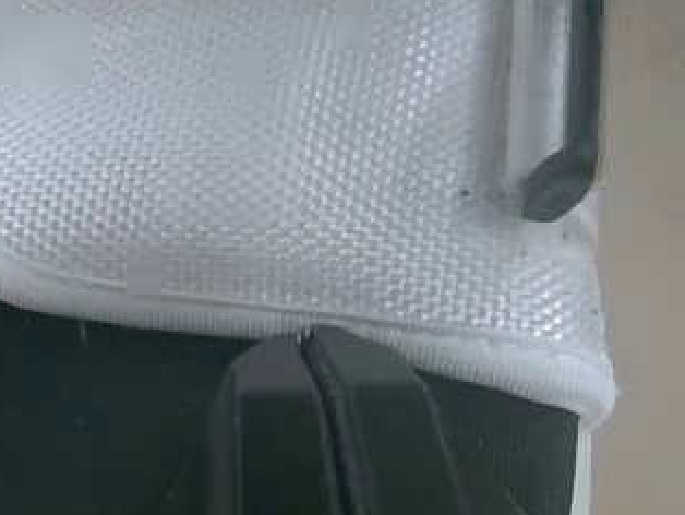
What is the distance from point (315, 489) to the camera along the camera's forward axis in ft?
0.205

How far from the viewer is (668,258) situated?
0.134 metres

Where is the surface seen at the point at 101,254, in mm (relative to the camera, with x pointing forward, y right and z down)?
(100, -29, 0)

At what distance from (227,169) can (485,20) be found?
0.041 m

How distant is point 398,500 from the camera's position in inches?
2.40

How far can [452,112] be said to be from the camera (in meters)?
0.111

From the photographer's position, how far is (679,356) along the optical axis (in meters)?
0.123

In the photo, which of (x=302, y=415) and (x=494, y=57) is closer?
(x=302, y=415)

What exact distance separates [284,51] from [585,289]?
1.94 inches

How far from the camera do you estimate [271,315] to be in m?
0.097

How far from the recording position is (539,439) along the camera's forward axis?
104 mm

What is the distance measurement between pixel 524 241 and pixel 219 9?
5.3 cm

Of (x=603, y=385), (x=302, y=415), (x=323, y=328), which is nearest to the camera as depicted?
(x=302, y=415)

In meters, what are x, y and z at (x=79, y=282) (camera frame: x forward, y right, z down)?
(0.099, -0.031, 0.003)

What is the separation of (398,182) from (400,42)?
0.023 metres

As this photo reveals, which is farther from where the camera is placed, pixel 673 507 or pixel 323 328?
pixel 673 507

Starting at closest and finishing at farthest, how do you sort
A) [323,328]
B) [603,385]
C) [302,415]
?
[302,415], [323,328], [603,385]

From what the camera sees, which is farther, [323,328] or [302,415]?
[323,328]

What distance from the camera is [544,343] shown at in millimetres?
104

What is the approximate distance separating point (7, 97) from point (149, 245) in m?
0.036

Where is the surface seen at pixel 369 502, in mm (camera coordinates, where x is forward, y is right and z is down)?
(61, 2, 18)

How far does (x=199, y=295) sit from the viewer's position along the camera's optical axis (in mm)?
98

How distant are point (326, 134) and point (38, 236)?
0.122ft
